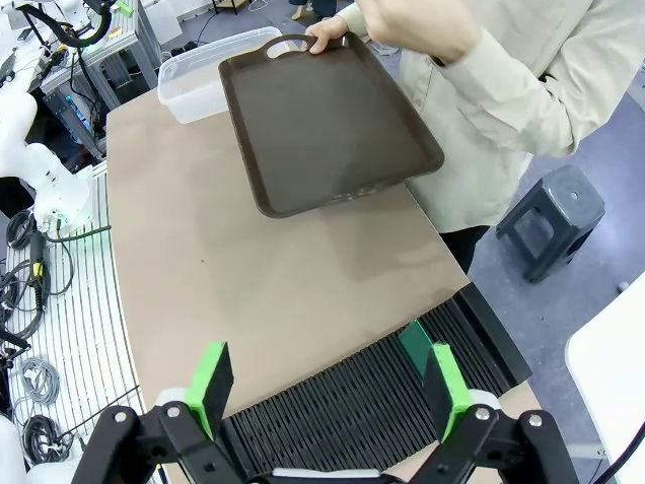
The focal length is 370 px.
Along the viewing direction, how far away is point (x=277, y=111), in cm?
Looking through the camera, point (x=277, y=111) is about 60.8 cm away.
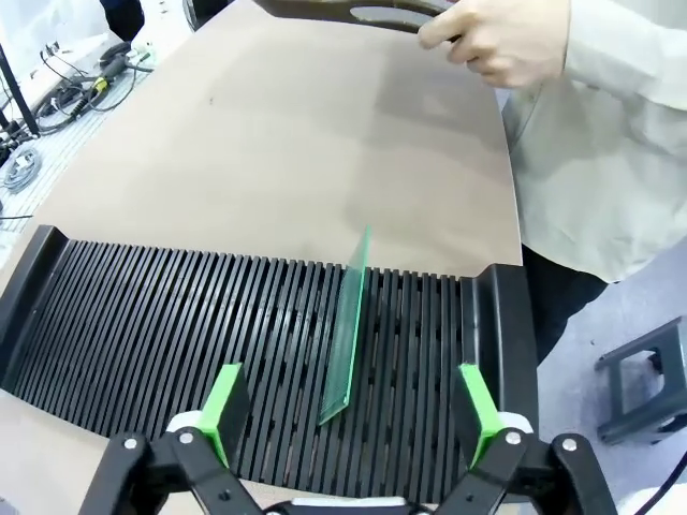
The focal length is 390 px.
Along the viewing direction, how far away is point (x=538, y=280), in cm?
Looking through the camera, point (x=538, y=280) is about 54.8 cm away.
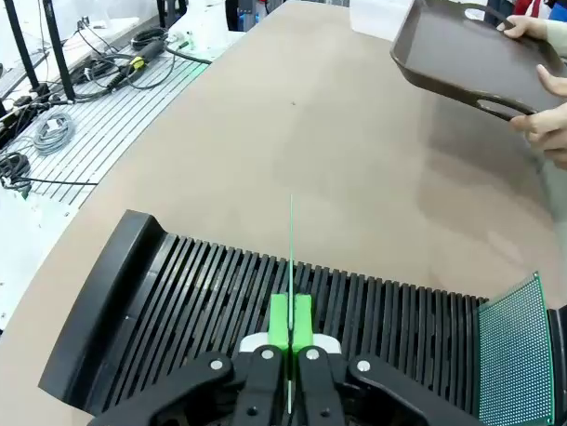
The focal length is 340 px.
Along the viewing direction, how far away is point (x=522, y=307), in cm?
Looking through the camera, point (x=522, y=307) is about 20.6 cm away.
